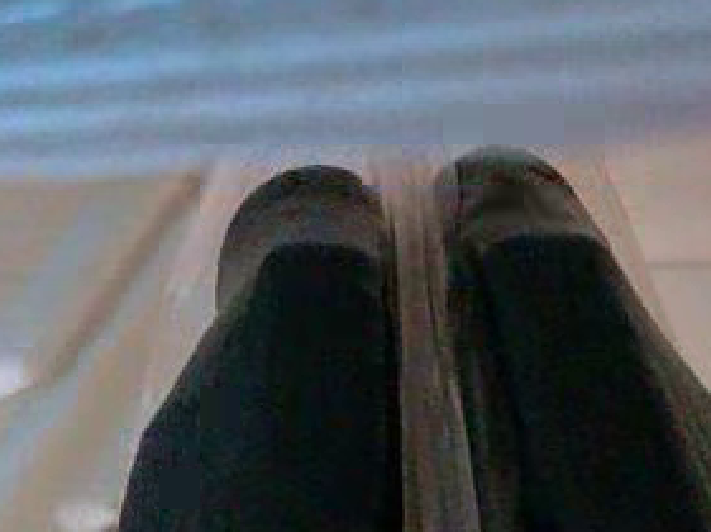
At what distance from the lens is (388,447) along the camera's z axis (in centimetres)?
6.2

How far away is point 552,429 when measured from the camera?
0.205 feet

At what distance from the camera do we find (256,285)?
7.0 cm

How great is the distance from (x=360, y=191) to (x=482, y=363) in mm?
24

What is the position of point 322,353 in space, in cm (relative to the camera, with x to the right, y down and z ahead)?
(-0.2, 0.5, 6.5)

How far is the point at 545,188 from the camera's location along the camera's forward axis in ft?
0.284

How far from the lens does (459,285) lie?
0.076m

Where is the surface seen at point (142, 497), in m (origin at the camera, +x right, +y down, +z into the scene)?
(-0.013, 0.014, 0.065)

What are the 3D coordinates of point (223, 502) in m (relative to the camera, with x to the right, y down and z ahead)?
(-0.008, 0.014, 0.062)

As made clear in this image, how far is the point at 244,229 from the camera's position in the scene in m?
0.082

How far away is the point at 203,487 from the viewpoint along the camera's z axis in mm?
62

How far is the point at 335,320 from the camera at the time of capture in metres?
0.067

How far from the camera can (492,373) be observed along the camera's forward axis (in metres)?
0.068
